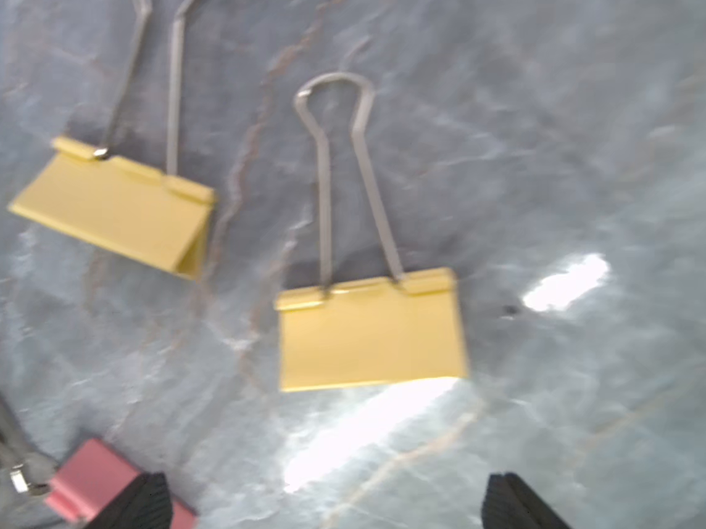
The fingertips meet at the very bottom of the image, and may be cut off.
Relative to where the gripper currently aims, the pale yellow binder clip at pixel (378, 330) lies 1.5 centimeters to the right and 2.2 centimeters up.
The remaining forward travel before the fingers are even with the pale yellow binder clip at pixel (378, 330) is 3.3 centimeters.
